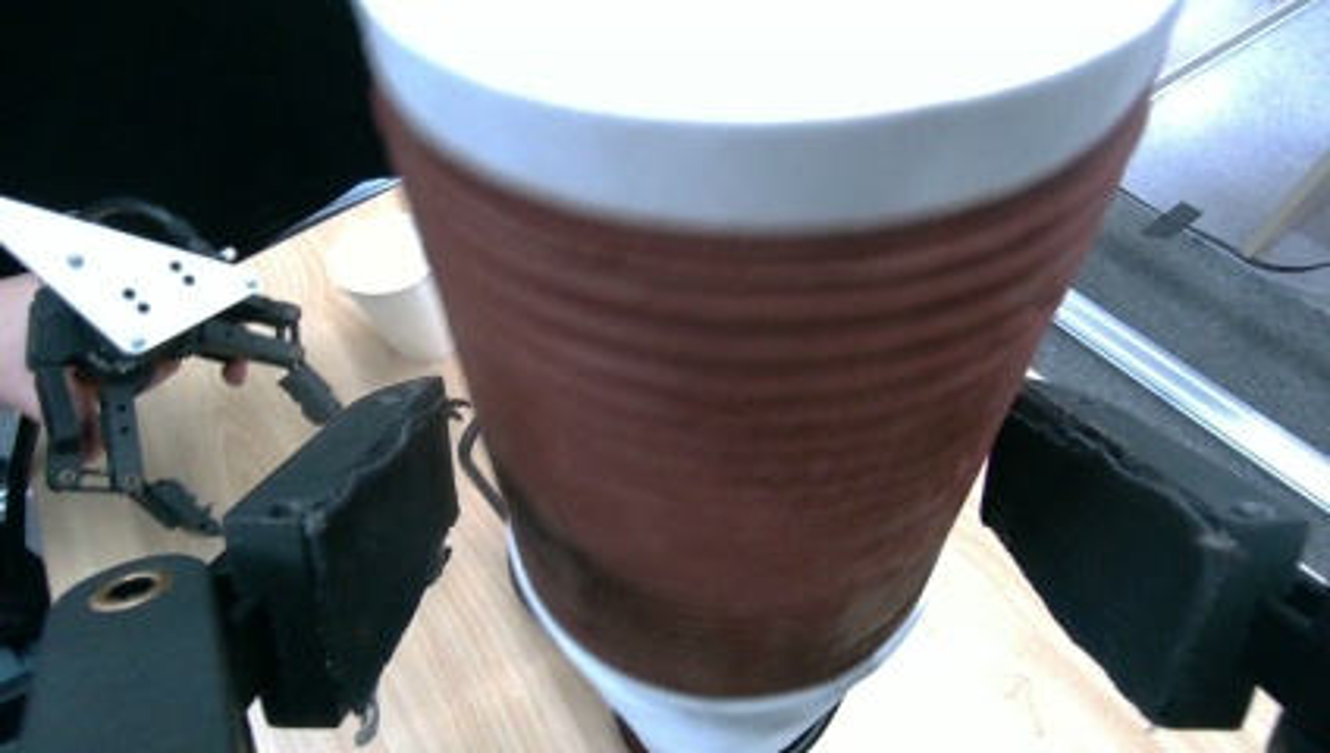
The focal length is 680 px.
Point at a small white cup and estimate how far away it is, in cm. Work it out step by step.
Position in the image: (374, 255)
Edge pixels: (363, 224), (410, 360)
Apparent size = sqrt((410 - 363)^2 + (360 - 224)^2) = 144 px
Real size: about 10.2 cm
Depth = focal length * real size / apparent size = 680 * 10.2 / 144 = 48.2 cm
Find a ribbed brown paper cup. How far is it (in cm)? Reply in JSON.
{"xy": [744, 362], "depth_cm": 6.1}
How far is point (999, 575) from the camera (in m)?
0.392
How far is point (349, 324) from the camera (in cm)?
53.7
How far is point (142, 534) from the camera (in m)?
0.443
